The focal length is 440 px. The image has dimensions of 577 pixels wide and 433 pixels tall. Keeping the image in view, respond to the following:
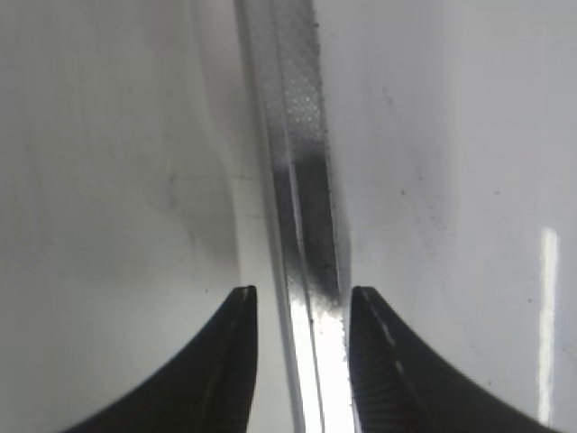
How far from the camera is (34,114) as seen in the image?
0.117 metres

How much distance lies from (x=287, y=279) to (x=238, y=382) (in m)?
0.048

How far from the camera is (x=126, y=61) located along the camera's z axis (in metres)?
0.117

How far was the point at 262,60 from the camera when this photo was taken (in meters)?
0.121

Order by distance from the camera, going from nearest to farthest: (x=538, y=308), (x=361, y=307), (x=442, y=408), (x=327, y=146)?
1. (x=442, y=408)
2. (x=361, y=307)
3. (x=327, y=146)
4. (x=538, y=308)

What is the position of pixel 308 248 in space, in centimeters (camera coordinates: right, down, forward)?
(0.6, 1.4, 13.5)

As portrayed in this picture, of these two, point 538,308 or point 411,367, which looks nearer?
point 411,367

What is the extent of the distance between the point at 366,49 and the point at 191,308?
0.091 m

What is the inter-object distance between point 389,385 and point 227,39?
0.303 feet

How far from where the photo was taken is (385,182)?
133 millimetres

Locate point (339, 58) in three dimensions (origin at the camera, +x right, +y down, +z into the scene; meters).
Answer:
(0.014, -0.040, 0.123)

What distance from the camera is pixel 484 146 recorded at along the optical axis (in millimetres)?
134

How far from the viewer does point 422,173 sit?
0.439 feet

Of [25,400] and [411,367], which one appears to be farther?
[25,400]

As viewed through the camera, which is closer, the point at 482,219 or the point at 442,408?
the point at 442,408

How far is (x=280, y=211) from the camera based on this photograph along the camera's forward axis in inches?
5.15

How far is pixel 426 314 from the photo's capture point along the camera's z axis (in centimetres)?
14.5

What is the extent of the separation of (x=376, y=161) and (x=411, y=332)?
0.055 metres

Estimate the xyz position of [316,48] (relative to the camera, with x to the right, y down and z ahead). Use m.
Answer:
(0.008, -0.042, 0.121)

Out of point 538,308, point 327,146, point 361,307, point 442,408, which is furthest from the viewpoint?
point 538,308

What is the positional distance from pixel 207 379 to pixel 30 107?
0.285ft

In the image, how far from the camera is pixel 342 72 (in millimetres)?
124
